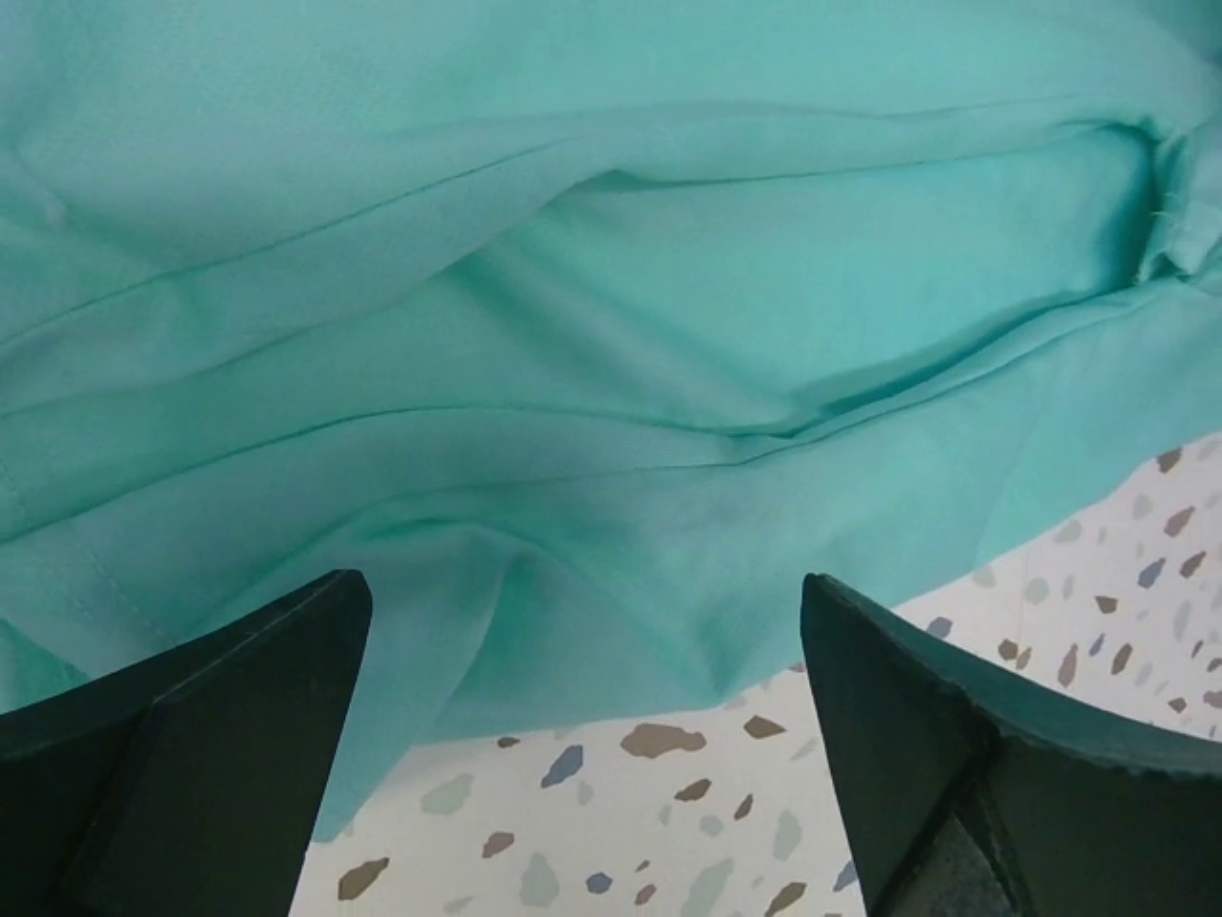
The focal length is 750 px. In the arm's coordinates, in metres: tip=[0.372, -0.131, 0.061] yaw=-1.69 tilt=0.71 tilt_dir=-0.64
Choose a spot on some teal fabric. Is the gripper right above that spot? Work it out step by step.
Teal fabric: pixel (583, 319)
Where the gripper would land: (526, 530)
Gap right in the image ≈ 0.017 m
Gap up in the image ≈ 0.049 m
Image right, in the arm's axes = (cos(yaw), sin(yaw)) = (cos(-1.69), sin(-1.69)) = (-0.119, -0.993)
Image up, in the arm's axes = (-sin(yaw), cos(yaw)) = (0.993, -0.119)
Move = gap right × image right + gap up × image up = 0.017 × (-0.119, -0.993) + 0.049 × (0.993, -0.119) = (0.047, -0.023) m
New position = tip + move = (0.372, -0.131) + (0.047, -0.023) = (0.419, -0.154) m
Distance to move = √(0.047² + (-0.023)²) = 0.052 m
Lined up (within 0.02 m)? 0.052 ≥ 0.02, so no
